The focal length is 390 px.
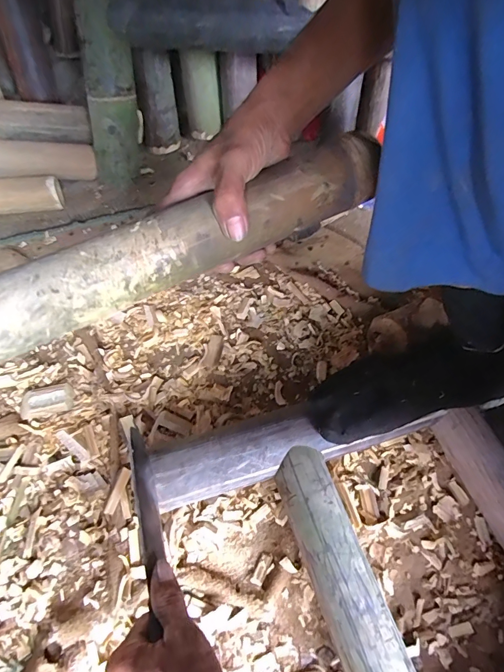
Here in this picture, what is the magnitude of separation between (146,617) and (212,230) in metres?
0.33

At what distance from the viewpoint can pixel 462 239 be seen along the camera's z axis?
0.30 metres

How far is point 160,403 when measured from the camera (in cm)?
50.4

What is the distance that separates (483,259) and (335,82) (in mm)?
203

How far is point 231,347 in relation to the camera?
1.847ft

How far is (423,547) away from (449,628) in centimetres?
7.8

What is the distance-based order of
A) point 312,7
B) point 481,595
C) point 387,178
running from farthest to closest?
1. point 312,7
2. point 481,595
3. point 387,178

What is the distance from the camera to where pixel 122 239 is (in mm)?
307

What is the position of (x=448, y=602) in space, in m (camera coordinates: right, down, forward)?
(0.212, 0.292, 0.421)

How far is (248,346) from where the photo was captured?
0.57m

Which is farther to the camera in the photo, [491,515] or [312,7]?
[312,7]

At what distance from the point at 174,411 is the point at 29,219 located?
17.15 inches

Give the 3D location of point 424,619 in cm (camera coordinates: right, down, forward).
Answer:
(18.2, 30.5, 41.0)

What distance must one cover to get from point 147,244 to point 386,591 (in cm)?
43.9

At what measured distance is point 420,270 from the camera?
12.58 inches

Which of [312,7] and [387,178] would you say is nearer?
[387,178]

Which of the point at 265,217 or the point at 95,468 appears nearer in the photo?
the point at 265,217

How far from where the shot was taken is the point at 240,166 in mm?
317

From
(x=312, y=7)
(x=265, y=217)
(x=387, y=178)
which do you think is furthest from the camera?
(x=312, y=7)

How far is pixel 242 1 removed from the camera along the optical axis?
1.910ft

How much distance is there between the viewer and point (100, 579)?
0.39m

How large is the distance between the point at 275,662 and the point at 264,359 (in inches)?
13.77

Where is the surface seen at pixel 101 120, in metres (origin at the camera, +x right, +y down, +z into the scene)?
(-0.237, -0.331, 0.605)
